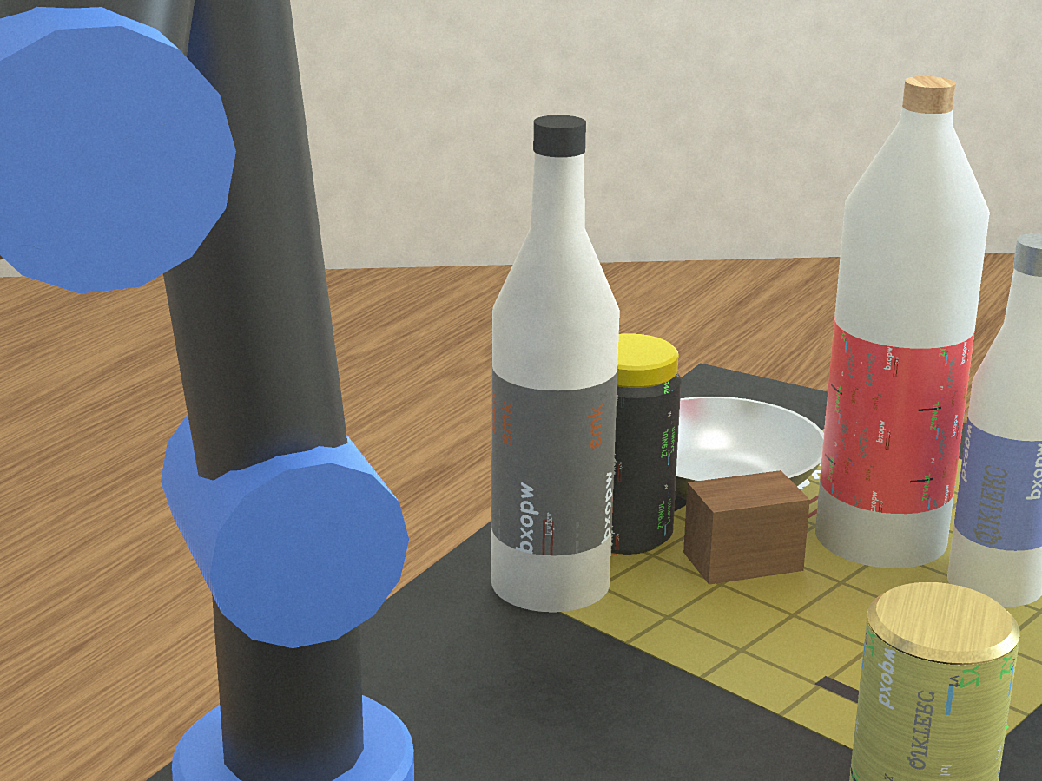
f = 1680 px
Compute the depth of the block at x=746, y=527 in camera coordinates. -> 1.07m
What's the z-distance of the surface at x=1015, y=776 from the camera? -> 0.90m
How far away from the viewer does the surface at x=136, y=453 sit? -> 3.01m
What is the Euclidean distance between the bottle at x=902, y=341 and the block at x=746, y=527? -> 0.15m
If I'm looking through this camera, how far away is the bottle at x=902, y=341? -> 1.04m
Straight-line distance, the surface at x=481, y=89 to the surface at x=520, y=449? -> 2.88m
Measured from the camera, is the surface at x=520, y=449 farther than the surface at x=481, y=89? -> nope
